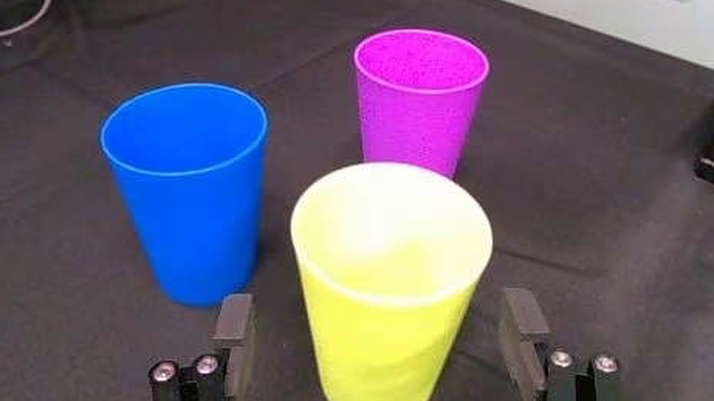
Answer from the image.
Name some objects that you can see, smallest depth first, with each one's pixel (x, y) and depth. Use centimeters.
purple cup: [418, 92]; 26.6 cm
blue cup: [186, 160]; 28.3 cm

